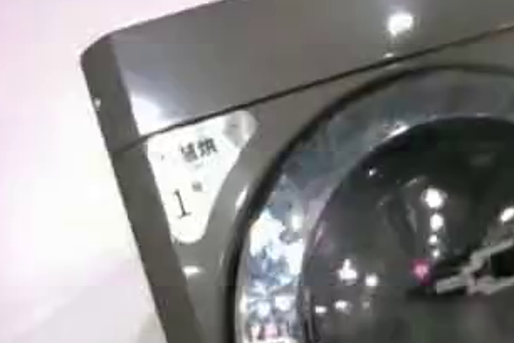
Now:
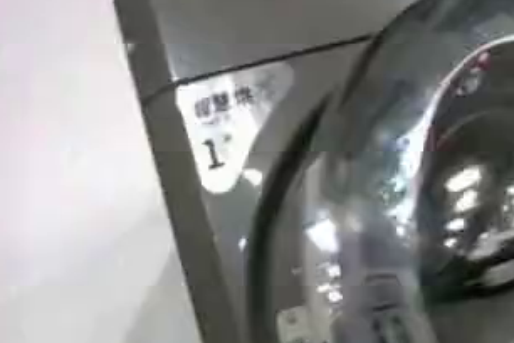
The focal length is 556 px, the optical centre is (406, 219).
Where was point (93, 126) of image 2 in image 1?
[81, 166]
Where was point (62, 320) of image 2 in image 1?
out of view
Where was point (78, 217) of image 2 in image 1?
[71, 256]
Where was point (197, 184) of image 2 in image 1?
[167, 233]
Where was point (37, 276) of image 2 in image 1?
[34, 317]
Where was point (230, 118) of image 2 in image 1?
[197, 168]
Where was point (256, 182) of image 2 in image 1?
[224, 226]
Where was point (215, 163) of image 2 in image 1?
[184, 213]
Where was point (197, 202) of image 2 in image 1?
[169, 251]
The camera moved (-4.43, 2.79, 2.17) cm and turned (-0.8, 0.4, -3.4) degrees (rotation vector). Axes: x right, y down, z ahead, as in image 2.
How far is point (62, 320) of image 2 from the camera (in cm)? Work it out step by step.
Same point in image 1: out of view, so can't triangulate
Depth ≈ 121.9 cm
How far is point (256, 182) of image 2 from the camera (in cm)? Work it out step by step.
Same point in image 1: (224, 226)
Lens distortion: small
With the camera's turn undone = (224, 226) rotated by (0.8, -0.4, 3.4) degrees = (220, 207)
Shift in x = 220 − 256 = -36 px
Pixels from centre = 220 − 406 = -186 px
Depth = (focal length × move right − pixels from centre × move ahead) ÷ shift = (556 × (-4.43) − (-186) × 2.17) ÷ (-36) = (-2463.08 − (-403.62)) ÷ (-36) = -2059.46 ÷ (-36) = 57.2 cm
